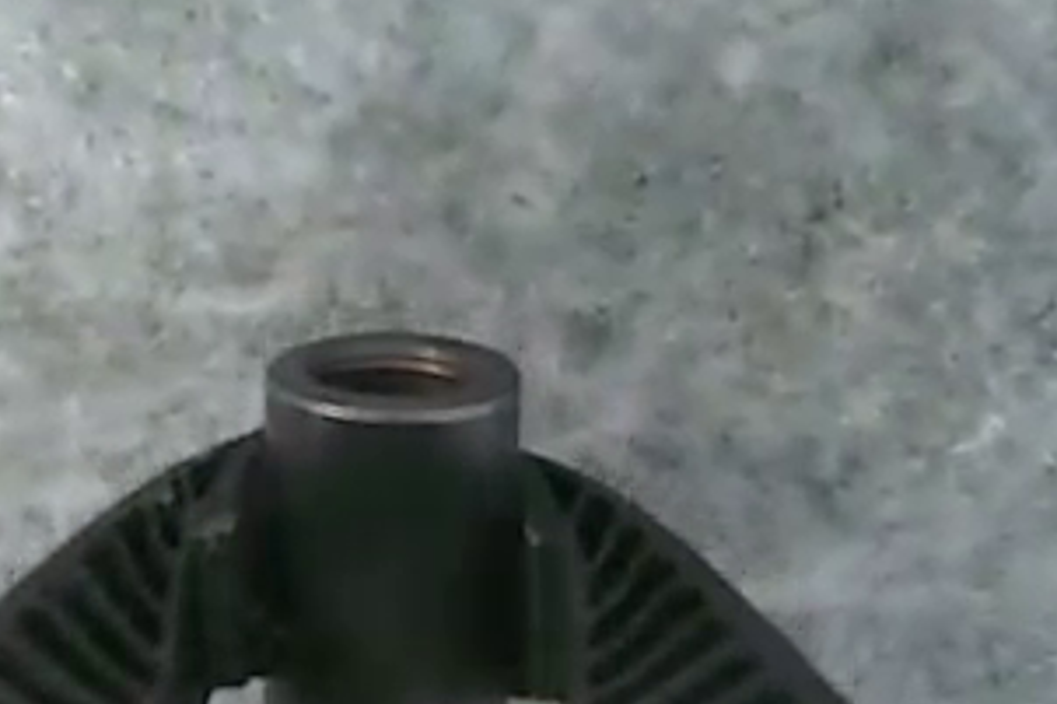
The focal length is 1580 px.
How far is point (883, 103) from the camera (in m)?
0.137
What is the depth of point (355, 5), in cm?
13.4
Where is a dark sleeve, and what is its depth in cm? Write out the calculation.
Position in the image: (390, 586)
Edges: (272, 602), (531, 594)
Span in pixels = sqrt((531 - 272)**2 + (602 - 594)**2) = 259 px
Actual span ~ 2.0 cm
Distance from the camera = focal length * actual span / span in pixels = 1580 * 2.0 / 259 = 12.2 cm
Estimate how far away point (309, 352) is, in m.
0.123
